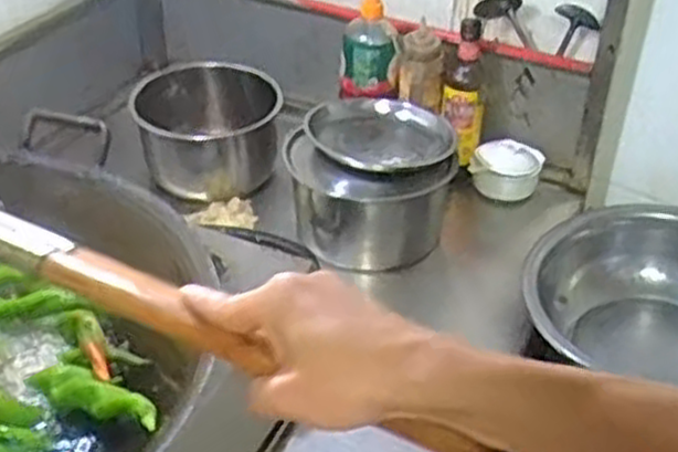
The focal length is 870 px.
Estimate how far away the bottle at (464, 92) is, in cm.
131.0
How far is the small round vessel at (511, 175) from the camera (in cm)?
132.7
